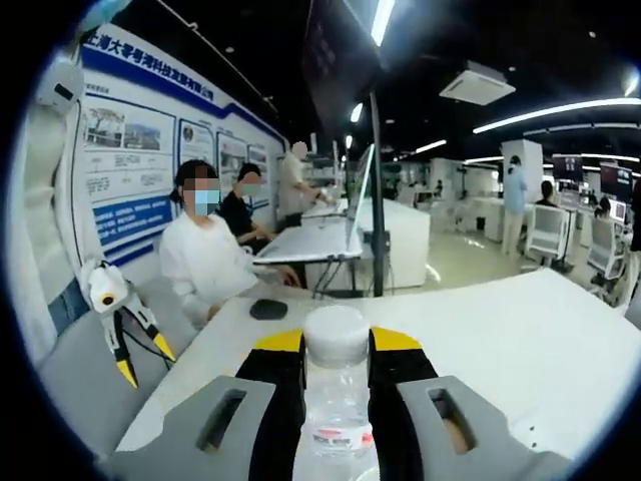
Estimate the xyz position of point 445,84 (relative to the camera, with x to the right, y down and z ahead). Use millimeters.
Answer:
(1650, -2192, 2221)

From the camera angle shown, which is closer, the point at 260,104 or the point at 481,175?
the point at 260,104

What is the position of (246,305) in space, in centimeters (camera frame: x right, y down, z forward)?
(-24.3, 20.2, 53.6)

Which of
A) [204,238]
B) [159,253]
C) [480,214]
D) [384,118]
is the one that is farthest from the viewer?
[384,118]

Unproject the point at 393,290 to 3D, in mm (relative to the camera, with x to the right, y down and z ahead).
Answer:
(597, 567, 2003)

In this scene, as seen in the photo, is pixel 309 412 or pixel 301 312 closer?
pixel 309 412

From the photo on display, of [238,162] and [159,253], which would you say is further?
[238,162]

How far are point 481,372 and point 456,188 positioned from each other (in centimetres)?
521.1

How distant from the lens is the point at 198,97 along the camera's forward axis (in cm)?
179.6

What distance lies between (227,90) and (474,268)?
4384mm

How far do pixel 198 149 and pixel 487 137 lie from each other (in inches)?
229.46

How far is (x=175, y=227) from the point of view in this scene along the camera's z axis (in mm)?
684

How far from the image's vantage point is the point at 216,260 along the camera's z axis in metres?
0.792

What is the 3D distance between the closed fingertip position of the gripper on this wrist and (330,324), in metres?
0.033

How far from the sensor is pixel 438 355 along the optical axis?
12.45 inches

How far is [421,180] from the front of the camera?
4.805 metres

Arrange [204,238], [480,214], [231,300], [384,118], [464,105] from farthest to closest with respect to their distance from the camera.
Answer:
1. [384,118]
2. [480,214]
3. [464,105]
4. [204,238]
5. [231,300]

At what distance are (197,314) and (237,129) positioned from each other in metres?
3.237

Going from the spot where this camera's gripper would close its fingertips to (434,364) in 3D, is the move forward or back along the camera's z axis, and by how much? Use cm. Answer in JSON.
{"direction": "forward", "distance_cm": 16.9}

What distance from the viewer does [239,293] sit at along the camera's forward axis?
0.807 metres

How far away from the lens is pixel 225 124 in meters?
2.543

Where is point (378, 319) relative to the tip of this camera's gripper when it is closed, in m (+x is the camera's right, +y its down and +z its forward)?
(0.094, 0.147, 0.334)

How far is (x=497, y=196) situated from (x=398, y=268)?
11.854 ft

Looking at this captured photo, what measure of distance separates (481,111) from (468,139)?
47.83 inches

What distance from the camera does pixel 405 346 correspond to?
8.0 centimetres

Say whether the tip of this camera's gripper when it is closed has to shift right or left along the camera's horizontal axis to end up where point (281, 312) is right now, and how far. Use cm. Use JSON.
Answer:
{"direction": "left", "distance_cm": 13.6}

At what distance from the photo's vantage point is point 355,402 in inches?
9.61
